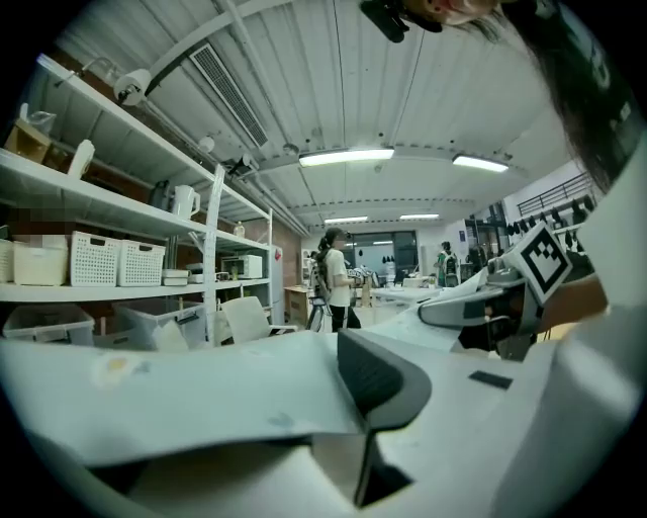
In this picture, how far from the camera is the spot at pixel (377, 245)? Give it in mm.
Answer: 5151 mm.
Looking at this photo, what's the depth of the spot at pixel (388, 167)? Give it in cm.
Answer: 241.6 cm.
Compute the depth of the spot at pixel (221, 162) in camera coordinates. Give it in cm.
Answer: 160.4 cm.
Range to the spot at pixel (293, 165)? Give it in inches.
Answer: 81.3 in.
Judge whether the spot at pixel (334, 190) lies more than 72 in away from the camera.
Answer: Yes.
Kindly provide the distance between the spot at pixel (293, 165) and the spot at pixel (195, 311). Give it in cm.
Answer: 218.6 cm.
